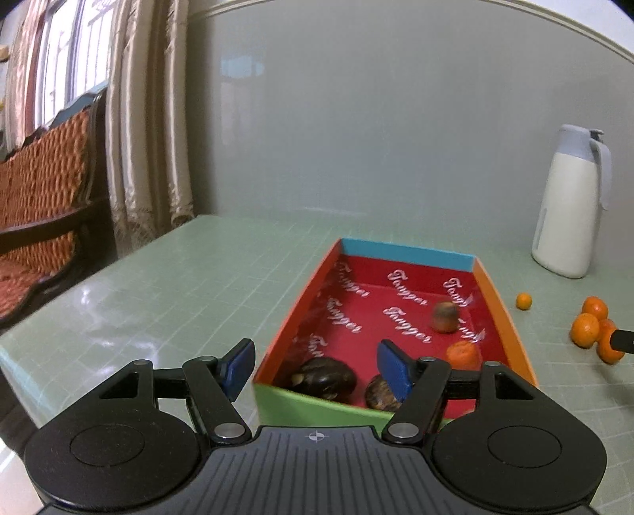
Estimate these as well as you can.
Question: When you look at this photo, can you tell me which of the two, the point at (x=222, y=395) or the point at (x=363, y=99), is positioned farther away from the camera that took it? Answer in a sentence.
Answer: The point at (x=363, y=99) is further away.

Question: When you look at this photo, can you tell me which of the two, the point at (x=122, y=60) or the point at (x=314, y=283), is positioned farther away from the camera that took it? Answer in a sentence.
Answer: The point at (x=122, y=60) is further away.

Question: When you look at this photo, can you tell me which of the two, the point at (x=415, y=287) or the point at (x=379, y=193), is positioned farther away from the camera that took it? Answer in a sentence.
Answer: The point at (x=379, y=193) is further away.

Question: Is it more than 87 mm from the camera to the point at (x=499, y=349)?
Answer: yes

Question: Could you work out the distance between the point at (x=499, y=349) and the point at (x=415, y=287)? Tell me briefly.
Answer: roughly 152 mm

